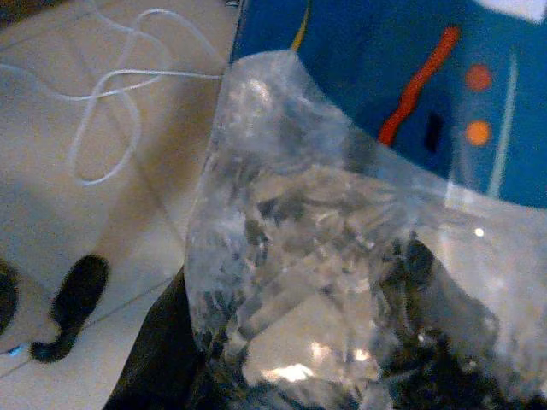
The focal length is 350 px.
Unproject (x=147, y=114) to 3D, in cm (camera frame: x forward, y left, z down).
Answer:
(65.8, 24.0, -16.6)

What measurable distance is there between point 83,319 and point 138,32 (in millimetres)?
544

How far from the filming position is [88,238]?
0.61m

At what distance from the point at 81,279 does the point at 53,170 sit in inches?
8.30

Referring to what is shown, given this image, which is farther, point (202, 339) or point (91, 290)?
point (91, 290)

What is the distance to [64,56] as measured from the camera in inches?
26.27

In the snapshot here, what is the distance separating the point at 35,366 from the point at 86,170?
1.101 ft

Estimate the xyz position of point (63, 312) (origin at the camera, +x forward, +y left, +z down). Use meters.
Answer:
(0.545, 0.332, 0.176)

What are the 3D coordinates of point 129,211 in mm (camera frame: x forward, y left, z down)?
(623, 260, 19)

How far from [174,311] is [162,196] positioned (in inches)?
23.30

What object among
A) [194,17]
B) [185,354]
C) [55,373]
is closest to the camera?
[185,354]

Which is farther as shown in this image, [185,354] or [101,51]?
[101,51]

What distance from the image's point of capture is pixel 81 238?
60.8 centimetres

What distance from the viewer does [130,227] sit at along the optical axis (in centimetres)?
61.8

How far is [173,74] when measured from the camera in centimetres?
67.6

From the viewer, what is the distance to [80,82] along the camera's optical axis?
0.66 metres

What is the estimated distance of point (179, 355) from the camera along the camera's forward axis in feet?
0.21

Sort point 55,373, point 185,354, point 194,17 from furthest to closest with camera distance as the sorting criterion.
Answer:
point 194,17, point 55,373, point 185,354

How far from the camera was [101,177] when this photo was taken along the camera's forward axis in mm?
630

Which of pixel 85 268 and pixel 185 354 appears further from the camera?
pixel 85 268

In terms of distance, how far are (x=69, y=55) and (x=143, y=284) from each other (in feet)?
1.53

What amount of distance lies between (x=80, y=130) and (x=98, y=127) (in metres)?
0.03

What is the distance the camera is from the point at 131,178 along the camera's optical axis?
2.079 ft
